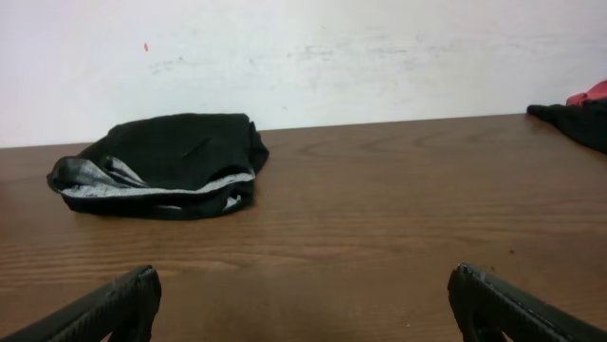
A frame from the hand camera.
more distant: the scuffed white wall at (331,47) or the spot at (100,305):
the scuffed white wall at (331,47)
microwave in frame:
nope
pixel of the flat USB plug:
not visible
